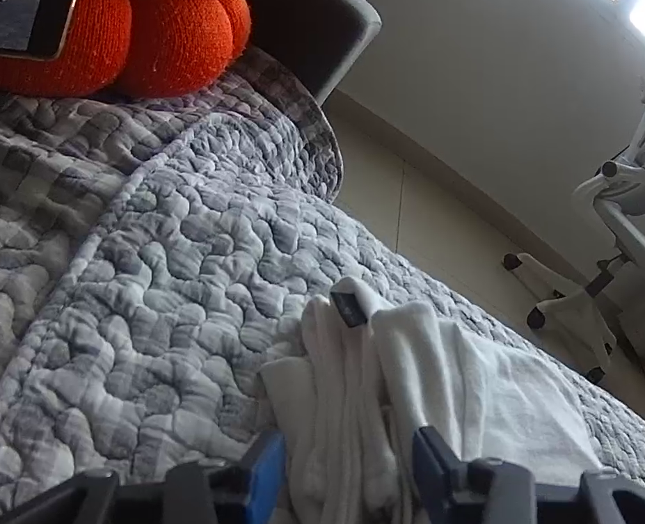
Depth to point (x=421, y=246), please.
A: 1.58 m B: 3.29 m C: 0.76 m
A
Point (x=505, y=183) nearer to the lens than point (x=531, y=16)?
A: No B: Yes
A
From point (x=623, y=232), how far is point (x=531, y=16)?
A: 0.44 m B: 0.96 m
B
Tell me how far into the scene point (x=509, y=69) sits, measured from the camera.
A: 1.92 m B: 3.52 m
A
